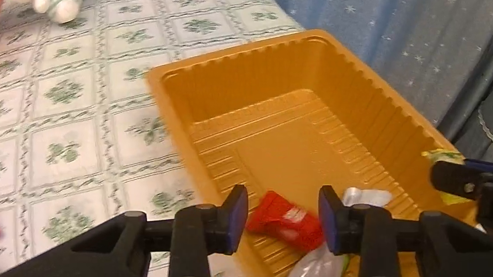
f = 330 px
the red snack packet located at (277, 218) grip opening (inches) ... 1.2
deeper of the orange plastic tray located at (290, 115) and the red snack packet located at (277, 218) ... orange plastic tray
